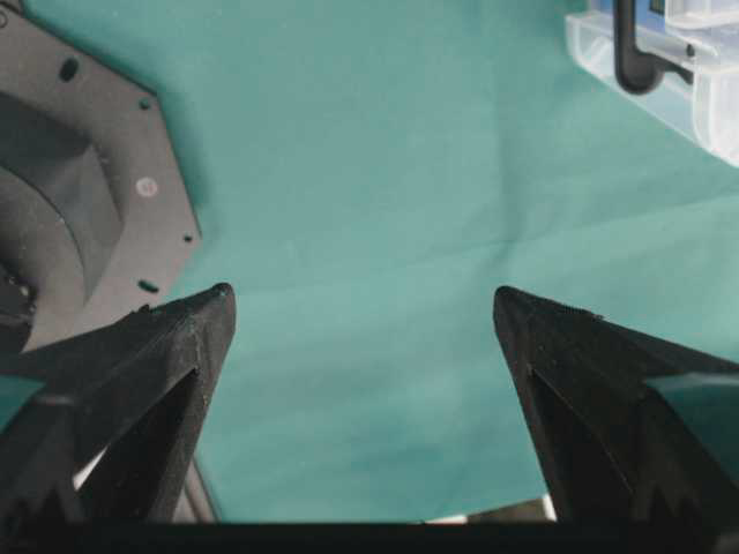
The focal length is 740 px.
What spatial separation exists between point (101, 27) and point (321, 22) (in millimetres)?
114

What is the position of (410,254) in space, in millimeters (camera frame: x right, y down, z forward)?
(33, -11, 462)

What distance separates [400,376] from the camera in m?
0.51

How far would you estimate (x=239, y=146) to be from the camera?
415 millimetres

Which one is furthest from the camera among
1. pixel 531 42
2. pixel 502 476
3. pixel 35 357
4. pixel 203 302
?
pixel 502 476

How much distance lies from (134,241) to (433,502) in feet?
1.00

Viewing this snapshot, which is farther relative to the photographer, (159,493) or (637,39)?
(637,39)

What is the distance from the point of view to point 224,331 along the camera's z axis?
160mm

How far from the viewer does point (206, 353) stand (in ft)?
0.48

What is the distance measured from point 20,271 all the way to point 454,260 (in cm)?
25.2

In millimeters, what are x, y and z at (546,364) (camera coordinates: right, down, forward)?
(33, 16, 129)

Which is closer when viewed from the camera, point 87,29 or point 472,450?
point 87,29

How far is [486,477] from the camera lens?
561 millimetres

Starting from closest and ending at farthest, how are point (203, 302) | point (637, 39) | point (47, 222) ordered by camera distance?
1. point (203, 302)
2. point (637, 39)
3. point (47, 222)

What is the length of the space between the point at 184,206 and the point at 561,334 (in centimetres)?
32.3

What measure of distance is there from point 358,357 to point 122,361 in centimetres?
38.7

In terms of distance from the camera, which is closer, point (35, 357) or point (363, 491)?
point (35, 357)

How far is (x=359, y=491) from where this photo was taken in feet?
1.81

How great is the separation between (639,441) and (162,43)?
352 mm

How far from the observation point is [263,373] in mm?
491

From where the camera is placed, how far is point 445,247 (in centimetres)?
46.2

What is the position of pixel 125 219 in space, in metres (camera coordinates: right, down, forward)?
(-0.134, -0.030, 0.424)

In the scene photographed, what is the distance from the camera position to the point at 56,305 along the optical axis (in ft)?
1.19
